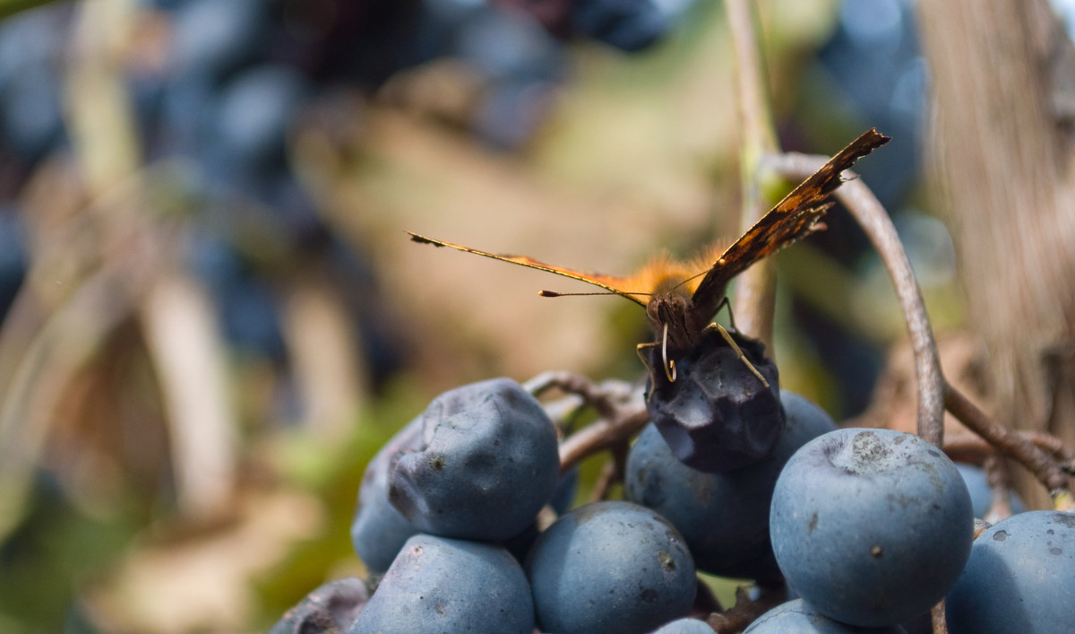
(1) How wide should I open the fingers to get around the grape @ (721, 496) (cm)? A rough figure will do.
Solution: 2 centimetres
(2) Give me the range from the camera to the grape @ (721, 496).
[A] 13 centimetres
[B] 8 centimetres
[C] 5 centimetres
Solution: A
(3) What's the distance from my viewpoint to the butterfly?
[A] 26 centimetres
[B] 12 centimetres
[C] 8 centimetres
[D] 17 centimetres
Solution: B
